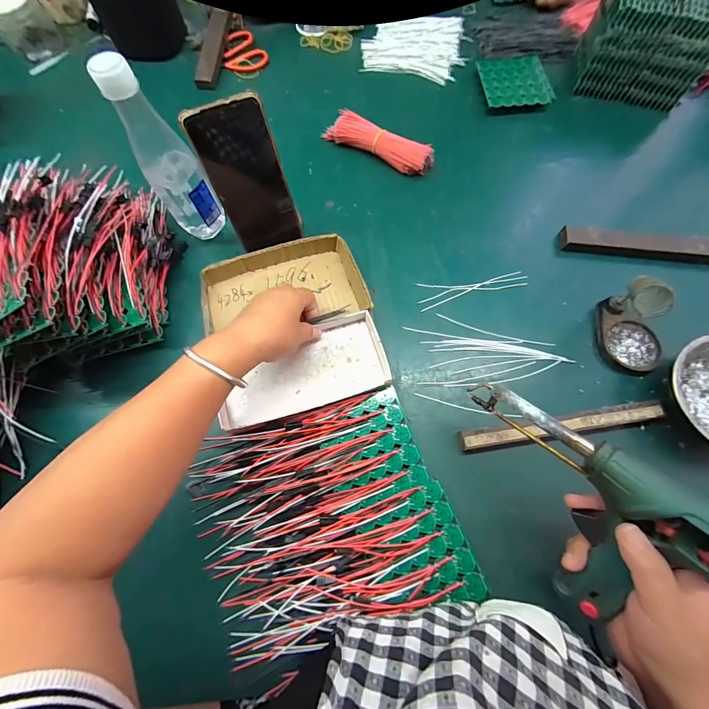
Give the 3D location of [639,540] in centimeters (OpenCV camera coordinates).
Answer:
(19.0, 12.4, 21.4)

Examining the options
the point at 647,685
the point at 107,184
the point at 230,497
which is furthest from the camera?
the point at 107,184

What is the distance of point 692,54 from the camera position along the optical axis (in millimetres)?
426

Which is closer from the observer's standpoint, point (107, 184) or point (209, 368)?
point (209, 368)

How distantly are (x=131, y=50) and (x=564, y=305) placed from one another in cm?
79.2

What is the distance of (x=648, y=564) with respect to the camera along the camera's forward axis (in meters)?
0.210

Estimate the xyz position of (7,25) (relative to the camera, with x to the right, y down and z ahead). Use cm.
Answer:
(-54.5, -51.7, 50.5)

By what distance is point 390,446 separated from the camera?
34.0 cm

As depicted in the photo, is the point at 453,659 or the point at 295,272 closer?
the point at 453,659

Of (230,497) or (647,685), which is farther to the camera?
(230,497)

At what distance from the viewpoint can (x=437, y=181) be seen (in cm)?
46.6

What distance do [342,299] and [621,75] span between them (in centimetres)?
53.4

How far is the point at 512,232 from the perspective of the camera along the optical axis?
436mm

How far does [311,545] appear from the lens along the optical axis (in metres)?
0.300

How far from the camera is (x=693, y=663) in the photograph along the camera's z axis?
0.658ft

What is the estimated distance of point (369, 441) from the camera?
13.33 inches

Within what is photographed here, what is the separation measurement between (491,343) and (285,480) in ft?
0.914

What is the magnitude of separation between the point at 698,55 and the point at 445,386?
0.559 metres

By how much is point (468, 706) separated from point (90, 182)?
0.536 m

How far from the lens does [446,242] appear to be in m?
0.432

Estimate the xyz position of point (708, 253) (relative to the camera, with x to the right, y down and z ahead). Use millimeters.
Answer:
(430, -122, 390)

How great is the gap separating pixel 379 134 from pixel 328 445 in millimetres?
428

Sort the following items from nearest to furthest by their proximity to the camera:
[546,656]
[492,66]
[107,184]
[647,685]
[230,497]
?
1. [546,656]
2. [647,685]
3. [230,497]
4. [107,184]
5. [492,66]
